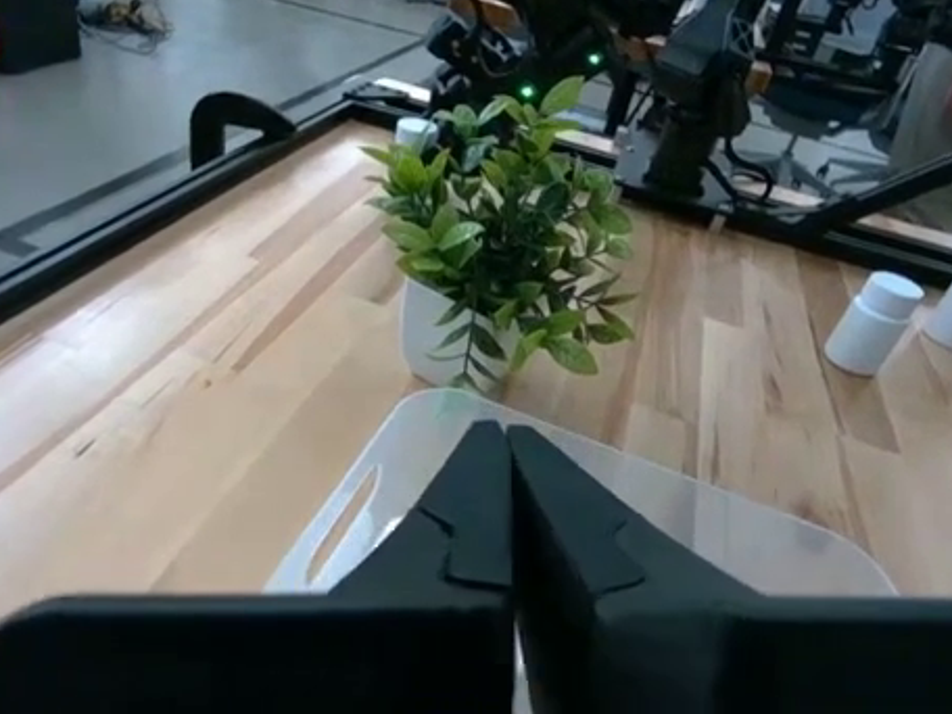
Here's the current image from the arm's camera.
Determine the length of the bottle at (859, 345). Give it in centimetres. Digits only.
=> 7.5
